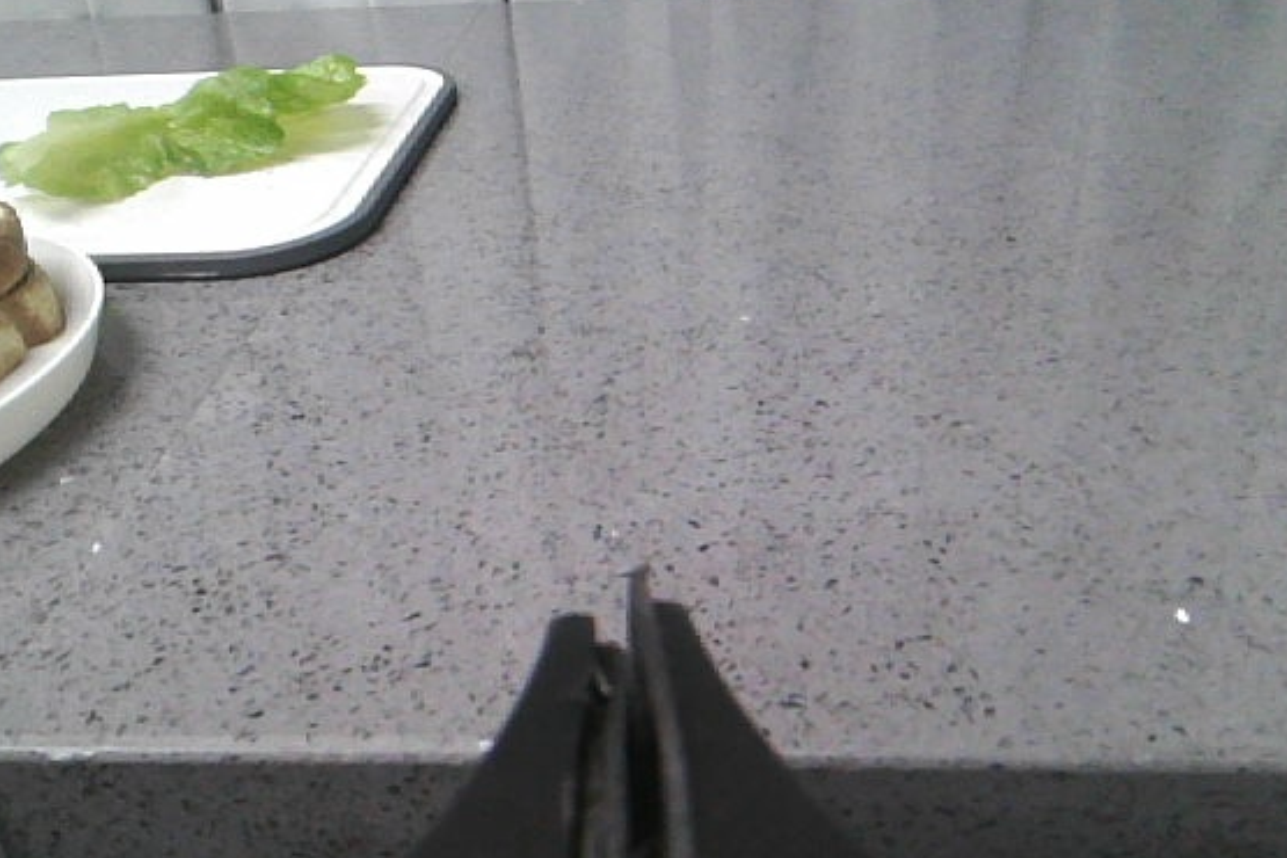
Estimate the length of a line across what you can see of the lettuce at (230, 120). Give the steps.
True size ≈ 14.3 cm
Edges: (3, 178), (358, 89)
Size in pixels = sqrt((358 - 3)^2 + (178 - 89)^2) = 366 px
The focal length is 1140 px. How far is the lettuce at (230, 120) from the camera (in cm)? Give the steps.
Distance = focal length * true size / size in pixels = 1140 * 14.3 / 366 = 44.5 cm
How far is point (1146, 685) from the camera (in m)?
0.20
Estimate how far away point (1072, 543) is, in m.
0.24
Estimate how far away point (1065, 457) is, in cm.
26.7
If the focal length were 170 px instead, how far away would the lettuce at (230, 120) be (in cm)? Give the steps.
Distance = focal length * true size / size in pixels = 170 * 14.3 / 366 = 6.6 cm
